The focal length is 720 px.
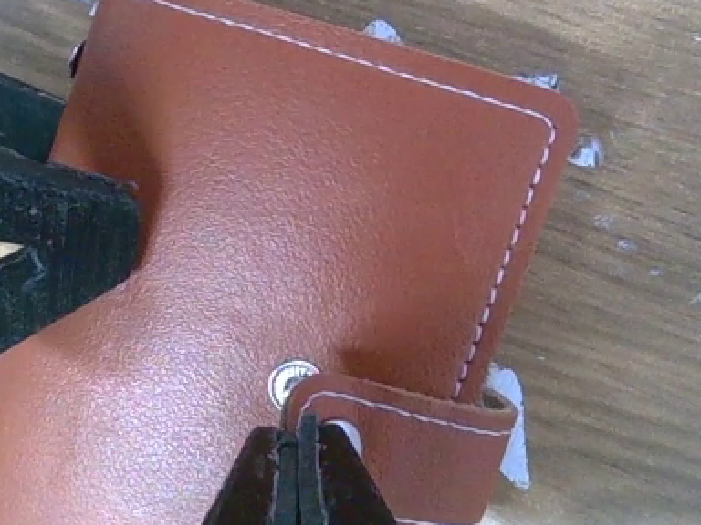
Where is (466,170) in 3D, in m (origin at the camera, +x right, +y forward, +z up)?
(0.016, 0.101, 0.013)

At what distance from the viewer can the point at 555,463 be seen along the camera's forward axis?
0.12m

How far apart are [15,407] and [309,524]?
0.07 meters

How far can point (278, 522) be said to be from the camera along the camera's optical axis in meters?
0.07

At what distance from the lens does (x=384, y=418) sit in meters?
0.10

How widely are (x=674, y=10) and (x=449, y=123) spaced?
0.128 ft

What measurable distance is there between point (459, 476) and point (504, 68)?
62 millimetres

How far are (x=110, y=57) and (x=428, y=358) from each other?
66 millimetres

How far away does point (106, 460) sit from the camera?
4.33 inches

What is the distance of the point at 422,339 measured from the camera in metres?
0.10

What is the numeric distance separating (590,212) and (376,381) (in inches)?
1.67

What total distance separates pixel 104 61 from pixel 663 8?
0.09 m

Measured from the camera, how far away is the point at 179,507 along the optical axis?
0.361 feet

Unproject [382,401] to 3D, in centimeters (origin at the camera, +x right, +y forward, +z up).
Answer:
(0.4, 9.9, -1.9)

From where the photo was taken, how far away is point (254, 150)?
0.10 m

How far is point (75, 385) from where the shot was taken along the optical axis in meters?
0.11

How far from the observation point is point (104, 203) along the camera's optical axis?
0.316 ft

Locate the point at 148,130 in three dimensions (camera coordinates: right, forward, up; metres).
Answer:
(-0.031, 0.106, 0.020)
